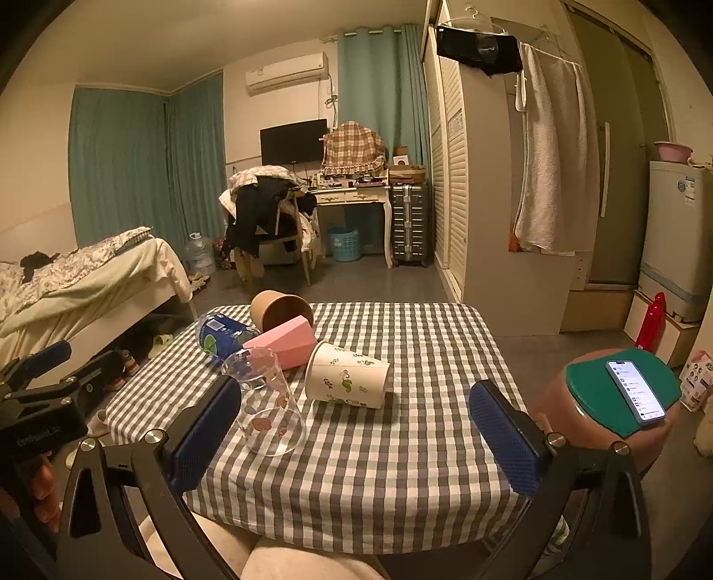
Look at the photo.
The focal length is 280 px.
What depth does the camera see pixel (275, 123) at? A rough figure will do. 2.4 metres
Along the viewing direction, how far away is pixel (245, 338)? A rough figure will do. 0.3 metres
Relative to the camera, is pixel (223, 105) nearer than the grey-and-white checked tablecloth @ (392, 447)? Return a boolean. false
